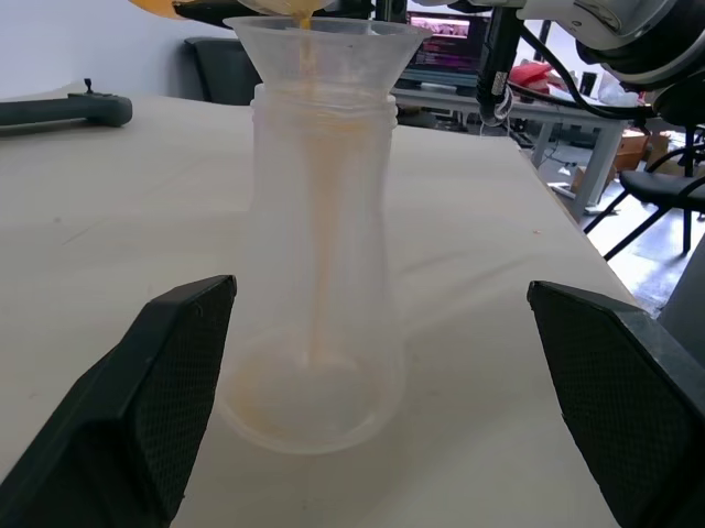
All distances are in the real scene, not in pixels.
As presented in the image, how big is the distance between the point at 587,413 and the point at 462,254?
26.7cm

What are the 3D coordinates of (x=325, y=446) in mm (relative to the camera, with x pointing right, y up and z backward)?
(-10, -74, -178)

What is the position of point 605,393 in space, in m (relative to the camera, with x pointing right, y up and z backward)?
(0.043, -0.022, -0.073)

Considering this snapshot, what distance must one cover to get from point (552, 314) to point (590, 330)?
16mm

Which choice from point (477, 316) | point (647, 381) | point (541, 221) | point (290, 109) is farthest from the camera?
point (541, 221)

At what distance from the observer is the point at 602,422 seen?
0.074 metres

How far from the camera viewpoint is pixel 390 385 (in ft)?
0.695

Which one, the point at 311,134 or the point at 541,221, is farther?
the point at 541,221

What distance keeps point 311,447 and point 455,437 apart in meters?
0.063

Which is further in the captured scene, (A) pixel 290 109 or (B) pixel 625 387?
(A) pixel 290 109

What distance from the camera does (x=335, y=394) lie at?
8.00 inches

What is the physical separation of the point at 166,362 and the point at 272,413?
5.30 inches

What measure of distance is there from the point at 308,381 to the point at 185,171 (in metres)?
0.329

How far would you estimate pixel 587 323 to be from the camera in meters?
0.078

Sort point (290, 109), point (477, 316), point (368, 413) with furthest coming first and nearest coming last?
point (477, 316) > point (368, 413) > point (290, 109)

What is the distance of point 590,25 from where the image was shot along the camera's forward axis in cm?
24.9

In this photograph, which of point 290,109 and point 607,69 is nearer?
point 290,109

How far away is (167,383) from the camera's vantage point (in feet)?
0.215

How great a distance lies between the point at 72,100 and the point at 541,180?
2.031 ft

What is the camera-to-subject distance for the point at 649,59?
0.263 m

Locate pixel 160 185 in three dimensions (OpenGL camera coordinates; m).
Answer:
(-0.180, 0.077, -0.415)

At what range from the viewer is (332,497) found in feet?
0.521

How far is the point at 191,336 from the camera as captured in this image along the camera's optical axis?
75 millimetres
